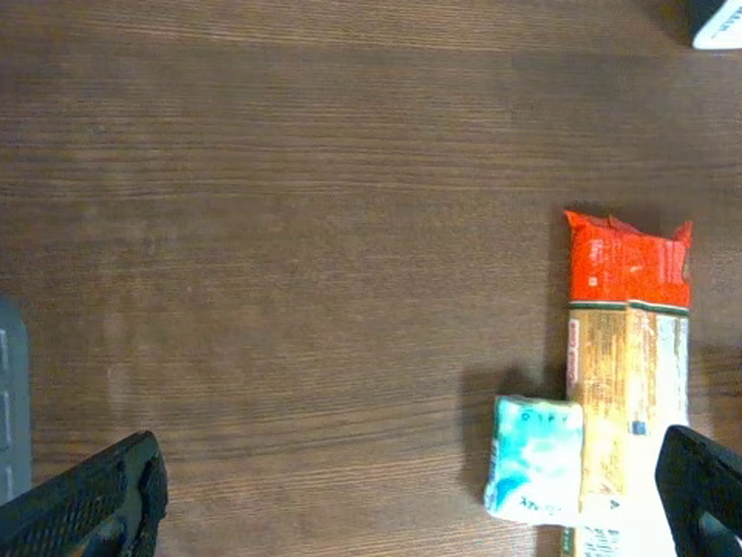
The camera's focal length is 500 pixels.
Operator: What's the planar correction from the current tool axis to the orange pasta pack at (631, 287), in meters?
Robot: 0.143 meters to the right / 0.078 meters down
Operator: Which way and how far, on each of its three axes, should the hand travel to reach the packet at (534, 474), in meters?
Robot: 0.074 meters to the right / 0.173 meters down / 0.155 meters forward
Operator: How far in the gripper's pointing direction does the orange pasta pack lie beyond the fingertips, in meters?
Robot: 0.225 meters
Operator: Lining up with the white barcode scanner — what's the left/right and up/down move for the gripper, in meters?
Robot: 0.238 meters to the right / 0.081 meters up
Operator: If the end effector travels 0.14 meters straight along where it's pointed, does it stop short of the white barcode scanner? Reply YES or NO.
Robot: YES
